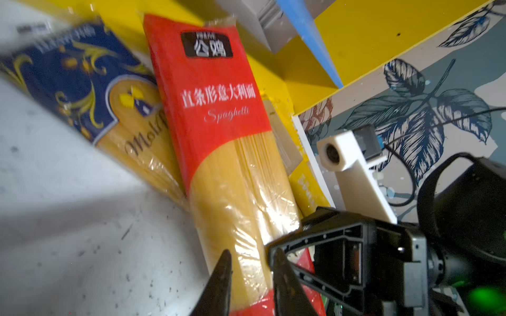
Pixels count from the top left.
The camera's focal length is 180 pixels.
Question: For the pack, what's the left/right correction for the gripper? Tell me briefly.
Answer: Should be 0.5 inches to the left.

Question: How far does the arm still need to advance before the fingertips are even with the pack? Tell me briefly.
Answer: Approximately 2.3 inches.

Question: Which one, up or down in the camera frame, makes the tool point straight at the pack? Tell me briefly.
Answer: Shift up, then it points at the pack.

